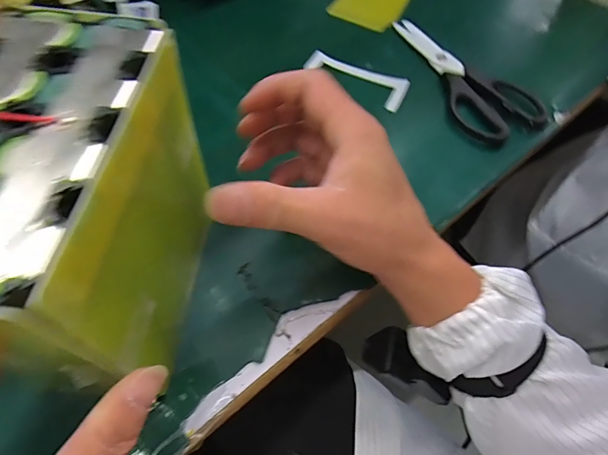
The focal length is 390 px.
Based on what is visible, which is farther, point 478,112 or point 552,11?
point 552,11

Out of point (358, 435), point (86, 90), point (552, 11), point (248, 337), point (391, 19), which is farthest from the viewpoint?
point (552, 11)

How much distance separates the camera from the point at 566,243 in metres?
0.545

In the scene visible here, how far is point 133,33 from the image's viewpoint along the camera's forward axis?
0.560ft

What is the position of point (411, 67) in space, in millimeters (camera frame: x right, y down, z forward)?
(109, -164, 401)

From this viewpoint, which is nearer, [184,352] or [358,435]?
[184,352]

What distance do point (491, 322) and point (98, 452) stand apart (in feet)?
0.622

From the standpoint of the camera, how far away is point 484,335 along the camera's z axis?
0.209 metres

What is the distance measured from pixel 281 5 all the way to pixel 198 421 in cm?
43.1

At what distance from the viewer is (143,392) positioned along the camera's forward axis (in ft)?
0.517

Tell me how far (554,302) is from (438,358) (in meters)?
0.479

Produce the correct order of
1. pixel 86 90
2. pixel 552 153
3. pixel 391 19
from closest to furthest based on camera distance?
1. pixel 86 90
2. pixel 391 19
3. pixel 552 153

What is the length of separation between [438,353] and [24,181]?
0.718ft

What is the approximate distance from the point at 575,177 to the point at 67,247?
0.616 metres

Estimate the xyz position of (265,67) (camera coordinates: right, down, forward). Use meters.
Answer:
(-0.039, -0.162, 0.398)

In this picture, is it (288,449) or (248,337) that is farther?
(288,449)

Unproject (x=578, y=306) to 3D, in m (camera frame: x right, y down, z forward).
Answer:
(0.401, 0.116, 0.573)

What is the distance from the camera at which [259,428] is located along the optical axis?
14.30 inches

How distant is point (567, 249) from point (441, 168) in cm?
33.5

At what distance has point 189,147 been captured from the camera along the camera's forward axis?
225 mm

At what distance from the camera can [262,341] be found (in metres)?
0.248

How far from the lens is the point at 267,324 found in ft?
0.831

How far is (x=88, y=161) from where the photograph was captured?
133 millimetres
